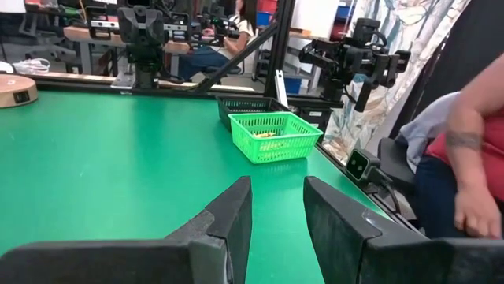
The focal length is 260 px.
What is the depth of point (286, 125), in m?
0.563
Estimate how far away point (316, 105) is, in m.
0.875
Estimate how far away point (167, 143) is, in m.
0.463
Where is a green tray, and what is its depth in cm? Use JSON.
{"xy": [293, 142], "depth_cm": 46.7}
